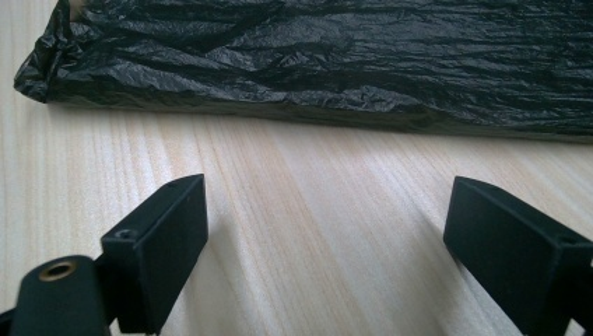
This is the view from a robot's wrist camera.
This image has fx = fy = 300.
The camera is separated from the surface at x=505, y=18 by 15.1 cm.
The additional distance from the camera to the surface at x=444, y=58, beyond the surface at x=558, y=269, is 7.9 cm.
From the camera's viewpoint, the farther of the surface at x=469, y=136 and the surface at x=360, y=242 is the surface at x=469, y=136.
The photo places the surface at x=540, y=73 at a depth of 13.3 cm.
